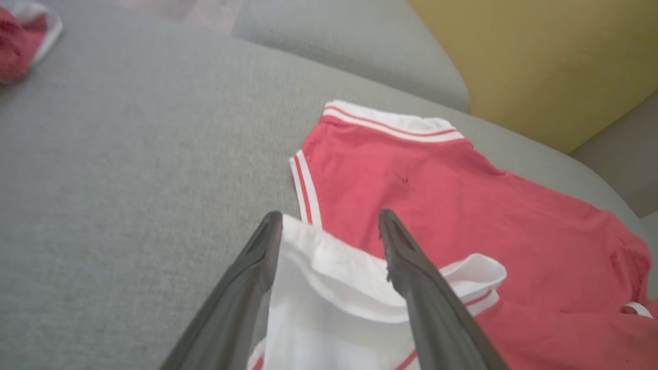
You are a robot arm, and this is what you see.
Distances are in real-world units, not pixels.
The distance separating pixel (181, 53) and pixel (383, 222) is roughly 0.28 meters.
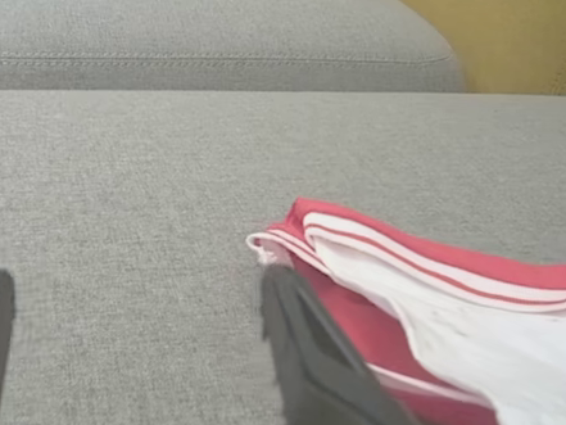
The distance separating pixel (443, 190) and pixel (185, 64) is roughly 0.29 meters.
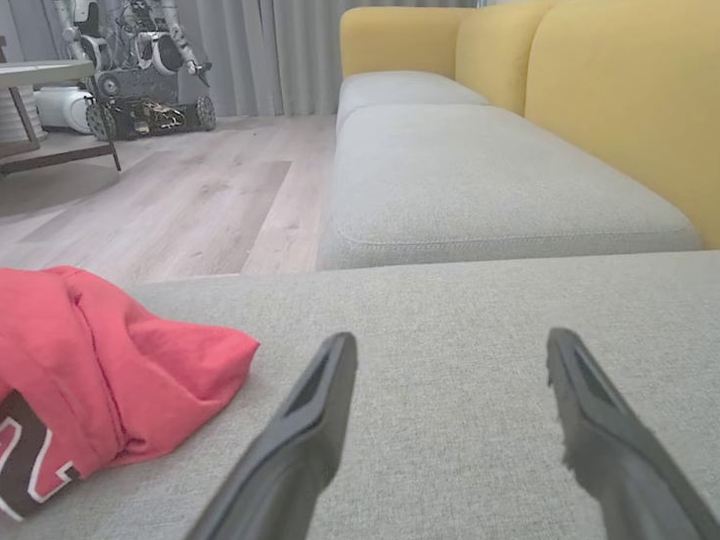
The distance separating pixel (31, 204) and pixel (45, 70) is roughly 0.51 meters.
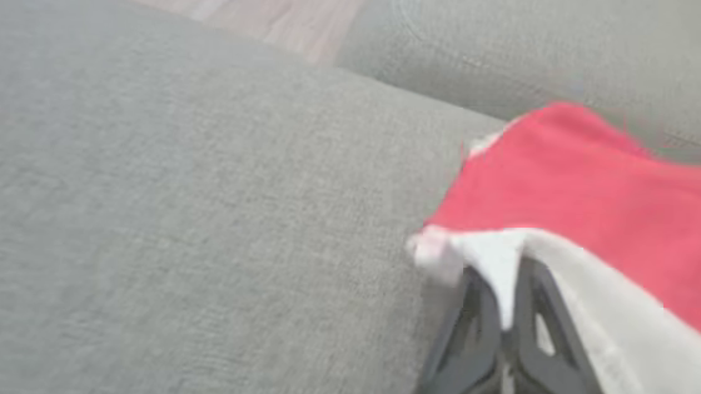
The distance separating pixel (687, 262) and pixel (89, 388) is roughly 0.19 meters.
